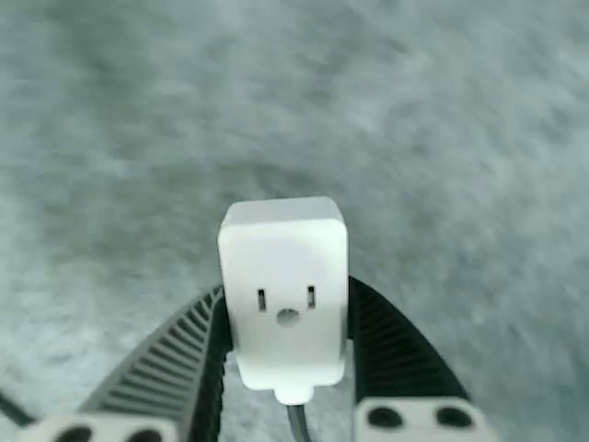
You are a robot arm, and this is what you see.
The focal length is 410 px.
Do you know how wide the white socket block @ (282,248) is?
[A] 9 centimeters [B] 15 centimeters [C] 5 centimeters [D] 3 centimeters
D
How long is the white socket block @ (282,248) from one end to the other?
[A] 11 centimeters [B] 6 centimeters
B
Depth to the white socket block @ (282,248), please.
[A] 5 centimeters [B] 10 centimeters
B
